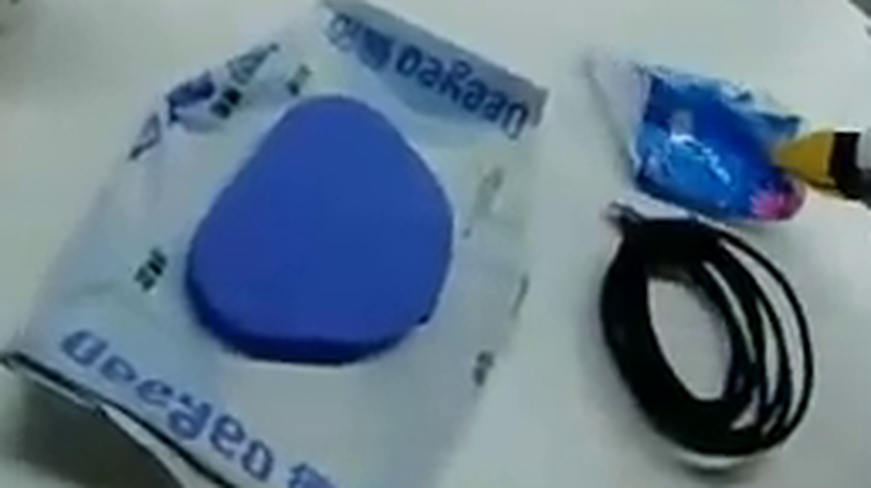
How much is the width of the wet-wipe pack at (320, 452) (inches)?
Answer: 5 inches
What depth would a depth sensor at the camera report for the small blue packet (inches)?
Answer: 15 inches
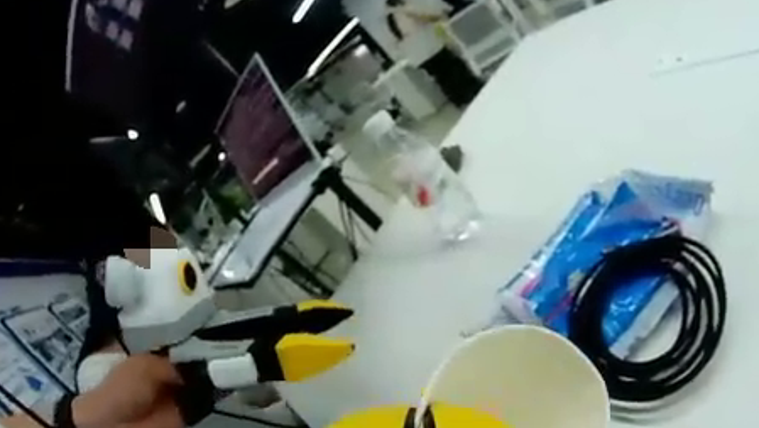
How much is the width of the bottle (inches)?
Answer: 2 inches
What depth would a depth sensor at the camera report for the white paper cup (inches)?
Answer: 4 inches
